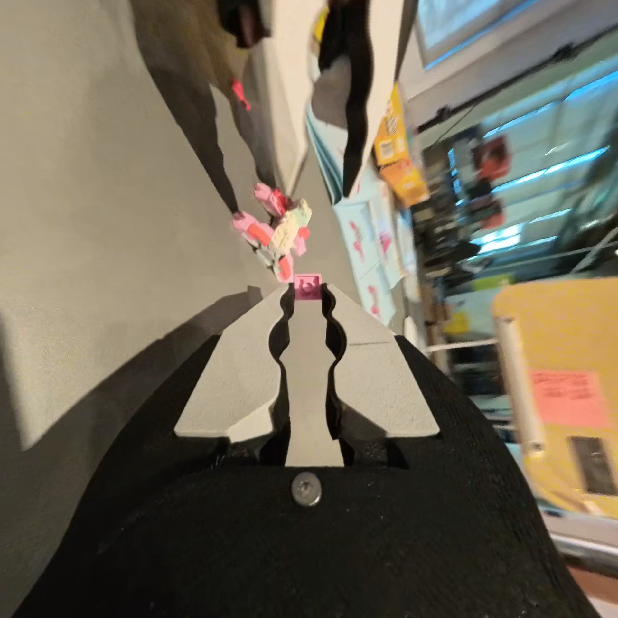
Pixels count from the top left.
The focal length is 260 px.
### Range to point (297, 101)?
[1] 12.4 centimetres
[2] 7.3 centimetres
[1] 12.4 centimetres

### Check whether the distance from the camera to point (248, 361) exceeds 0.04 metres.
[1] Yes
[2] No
[1] Yes

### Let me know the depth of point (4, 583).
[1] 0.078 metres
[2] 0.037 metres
[1] 0.078 metres

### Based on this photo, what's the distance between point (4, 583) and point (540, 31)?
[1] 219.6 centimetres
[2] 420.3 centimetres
[2] 420.3 centimetres

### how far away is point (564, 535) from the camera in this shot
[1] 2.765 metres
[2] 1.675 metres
[1] 2.765 metres

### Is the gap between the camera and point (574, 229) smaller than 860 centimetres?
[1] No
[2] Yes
[2] Yes

